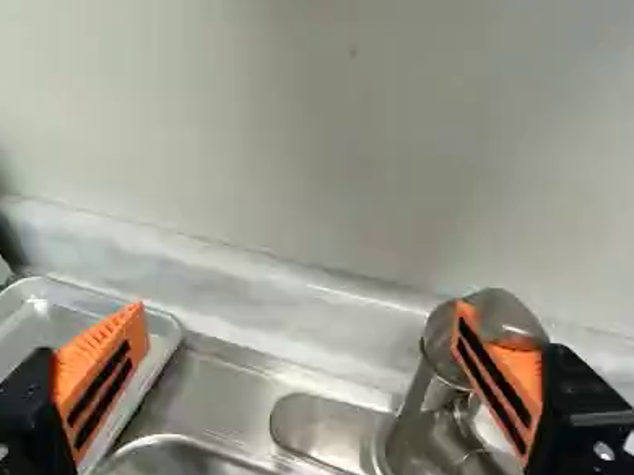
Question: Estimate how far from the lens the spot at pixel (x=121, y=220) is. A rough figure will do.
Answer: approx. 41 centimeters

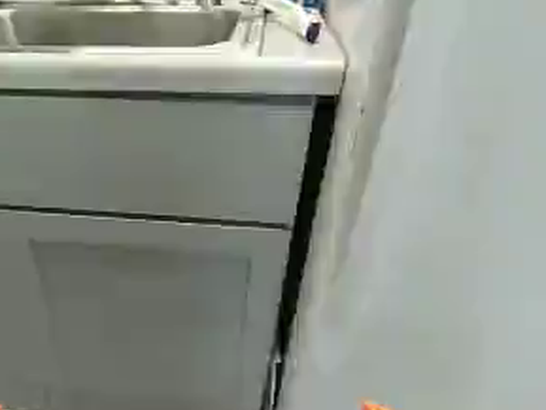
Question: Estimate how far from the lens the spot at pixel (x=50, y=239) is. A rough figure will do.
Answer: approx. 64 centimeters

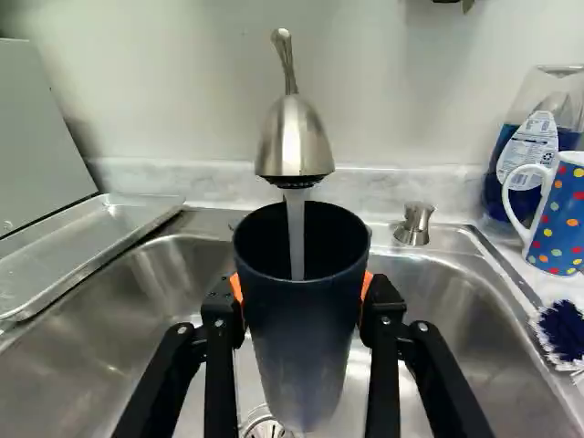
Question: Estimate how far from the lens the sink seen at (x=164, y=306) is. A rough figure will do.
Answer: approx. 40 centimeters

